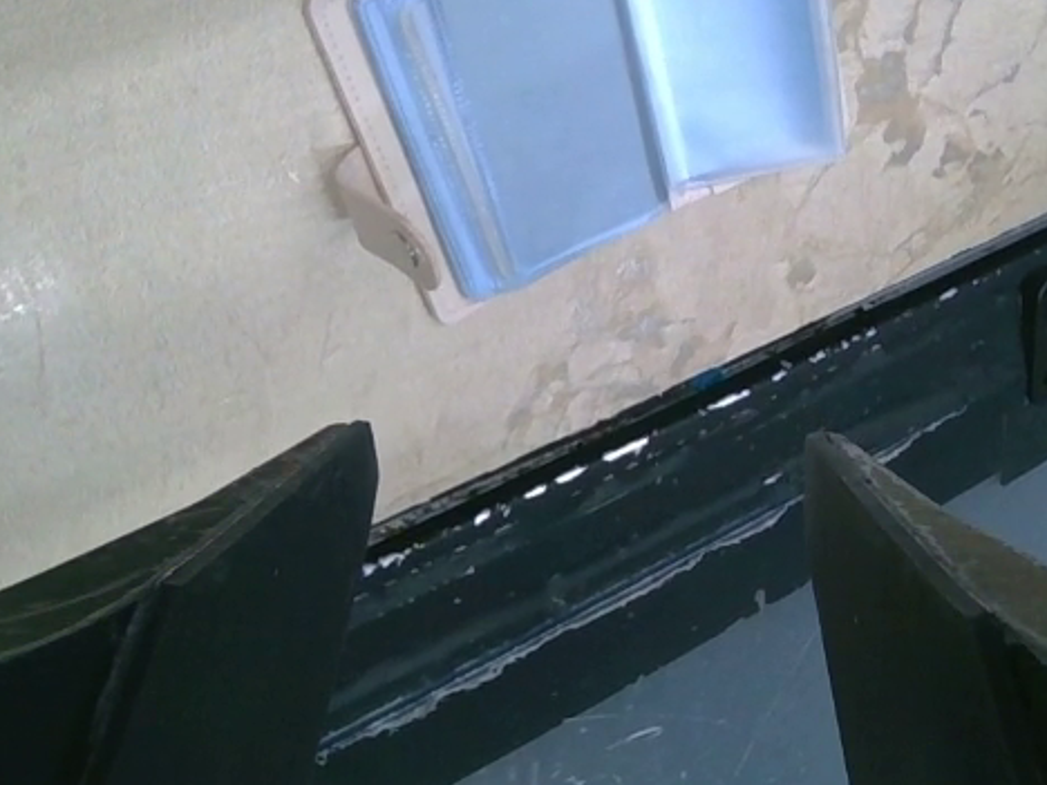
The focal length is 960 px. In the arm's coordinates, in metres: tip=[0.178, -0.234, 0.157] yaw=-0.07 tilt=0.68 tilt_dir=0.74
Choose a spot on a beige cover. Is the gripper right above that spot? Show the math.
Beige cover: at (401, 247)
Spot straight below the gripper: (363, 224)
Offset right in the picture ≈ 0.006 m
Offset up in the picture ≈ -0.004 m
Picture right, in the arm's axes = (cos(yaw), sin(yaw)) = (cos(-0.07), sin(-0.07)) = (0.998, -0.070)
Picture up, in the arm's axes = (-sin(yaw), cos(yaw)) = (0.070, 0.998)
Move = offset right · picture right + offset up · picture up = 0.006 · (0.998, -0.070) + (-0.004) · (0.070, 0.998) = (0.006, -0.004) m
Goal = tip + move = (0.178, -0.234) + (0.006, -0.004) = (0.184, -0.238) m
Distance to move = √(0.006² + (-0.004)²) = 0.007 m
Lined up (within 0.02 m)? 0.007 < 0.02, so yes
